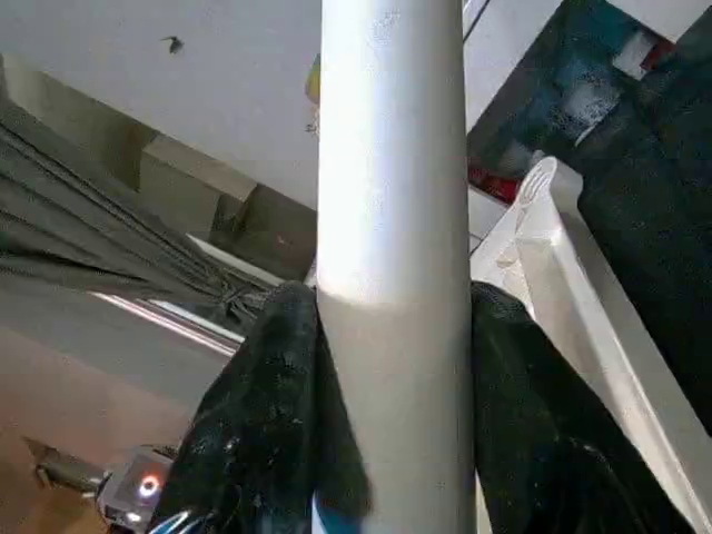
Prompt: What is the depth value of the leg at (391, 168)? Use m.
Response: 0.095 metres

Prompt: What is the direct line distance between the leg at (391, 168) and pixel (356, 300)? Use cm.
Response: 2.9 centimetres

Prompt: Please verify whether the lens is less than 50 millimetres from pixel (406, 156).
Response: nope

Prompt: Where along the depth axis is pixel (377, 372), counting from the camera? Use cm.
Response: 9.0 centimetres

